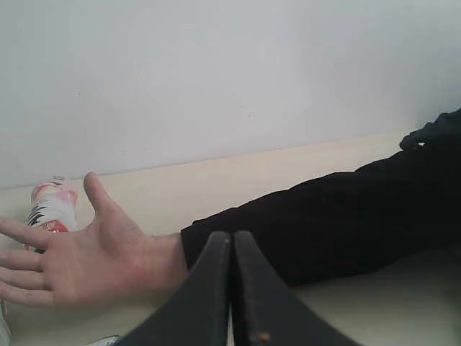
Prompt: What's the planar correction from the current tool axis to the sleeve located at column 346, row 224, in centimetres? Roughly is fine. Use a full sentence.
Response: Aligning the claw with the sleeve located at column 346, row 224 in gripper coordinates takes 11 centimetres to the right and 10 centimetres down.

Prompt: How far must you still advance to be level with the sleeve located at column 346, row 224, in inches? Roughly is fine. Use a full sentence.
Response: The approach depth from the fingertips to the sleeve located at column 346, row 224 is about 7 inches.

